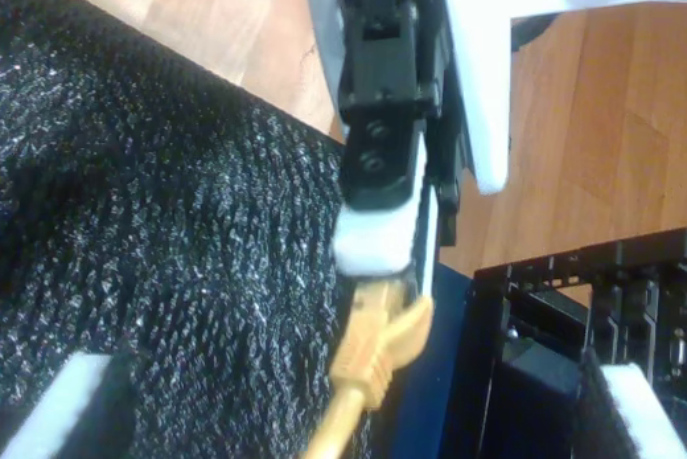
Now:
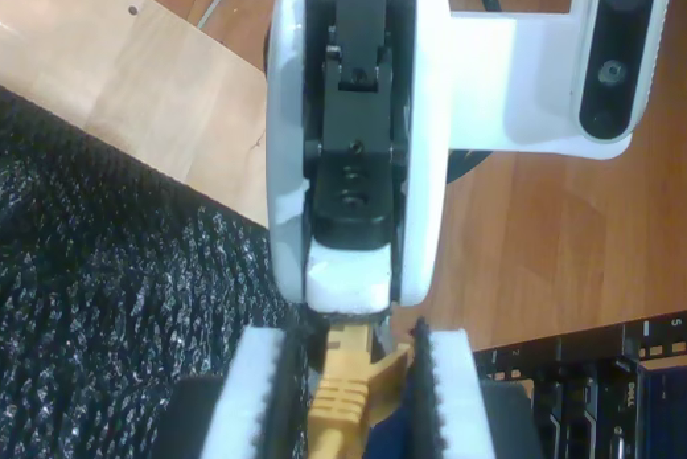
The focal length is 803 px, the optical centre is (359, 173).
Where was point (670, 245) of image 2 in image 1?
out of view
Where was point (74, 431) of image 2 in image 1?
[138, 322]
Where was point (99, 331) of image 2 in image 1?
[160, 227]
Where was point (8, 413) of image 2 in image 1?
[74, 302]
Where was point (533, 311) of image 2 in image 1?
[589, 233]
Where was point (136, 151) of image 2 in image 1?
[191, 56]
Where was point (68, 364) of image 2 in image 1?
[130, 257]
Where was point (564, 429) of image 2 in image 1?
[623, 330]
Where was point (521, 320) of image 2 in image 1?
[577, 242]
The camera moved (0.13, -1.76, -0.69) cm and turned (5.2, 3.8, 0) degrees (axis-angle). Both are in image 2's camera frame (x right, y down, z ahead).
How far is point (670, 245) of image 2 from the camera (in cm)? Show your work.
Match in image 1: out of view, so can't triangulate
Estimated depth ≈ 269.3 cm
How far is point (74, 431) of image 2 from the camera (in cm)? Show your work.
Match in image 1: (138, 322)
Lens distortion: small
With the camera's turn undone = (138, 322) rotated by (-5.2, -3.8, 0) degrees = (74, 403)
Parallax in y = 403 - 431 = -28 px
Pixels from centre = 403 - 173 = 230 px
Depth = (focal length · move down - pixels from centre · move ahead) / parallax = (803 · (-1.76) - 230 · (-0.69)) / (-28) = (-1413.28 - (-158.7)) / (-28) = -1254.58 / (-28) = 44.8 cm
